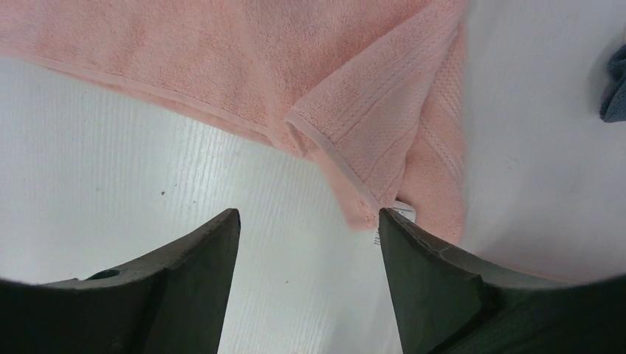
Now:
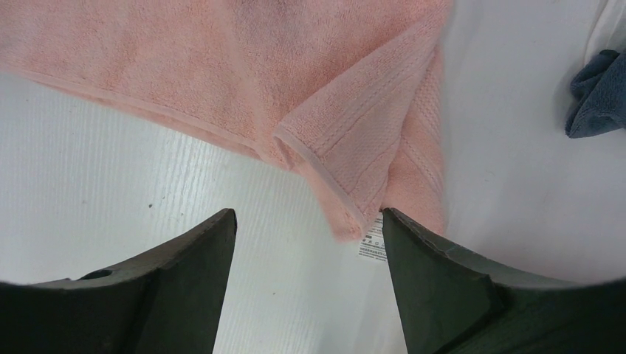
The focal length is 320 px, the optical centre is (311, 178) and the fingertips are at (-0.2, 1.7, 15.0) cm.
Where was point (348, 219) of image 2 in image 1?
[363, 207]
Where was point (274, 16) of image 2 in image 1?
out of view
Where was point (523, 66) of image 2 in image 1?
[554, 43]
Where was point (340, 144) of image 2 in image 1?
[356, 130]
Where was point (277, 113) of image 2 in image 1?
[290, 97]
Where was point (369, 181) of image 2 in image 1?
[385, 168]
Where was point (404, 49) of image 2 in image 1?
[425, 26]
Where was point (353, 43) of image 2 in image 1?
[370, 21]
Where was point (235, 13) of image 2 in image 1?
out of view
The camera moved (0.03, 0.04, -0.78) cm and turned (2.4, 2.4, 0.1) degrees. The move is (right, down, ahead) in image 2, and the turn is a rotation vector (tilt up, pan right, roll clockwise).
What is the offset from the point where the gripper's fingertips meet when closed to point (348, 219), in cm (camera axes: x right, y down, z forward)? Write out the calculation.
In image 1: (363, 207)
Lens distortion: small
Corrected for the turn = (363, 207) rotated by (-2.4, -2.4, -0.1) degrees = (350, 220)
Parallax in x = 350 - 348 = 2 px, too small to triangulate
Depth: about 27.0 cm
Right of the camera = (x - centre x) * depth / focal length = (348 - 311) * 27.0 / 320 = 3.1 cm
Down from the camera = (y - centre y) * depth / focal length = (219 - 178) * 27.0 / 320 = 3.5 cm
Offset = (right, down, depth) - fingertips = (3.1, 3.5, 27.0) - (-0.2, 1.7, 15.0) = (3.3, 1.8, 12.0) cm
Would the fingertips close on that exact spot? no
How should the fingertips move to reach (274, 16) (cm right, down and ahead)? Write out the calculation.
In image 1: out of view, so can't triangulate
Depth: about 23.0 cm
Right of the camera = (x - centre x) * depth / focal length = (274 - 311) * 23.0 / 320 = -2.7 cm
Down from the camera = (y - centre y) * depth / focal length = (16 - 178) * 23.0 / 320 = -11.6 cm
Offset = (right, down, depth) - fingertips = (-2.7, -11.6, 23.0) - (-0.2, 1.7, 15.0) = (-2.5, -13.3, 8.0) cm
Would the fingertips close on that exact spot? no
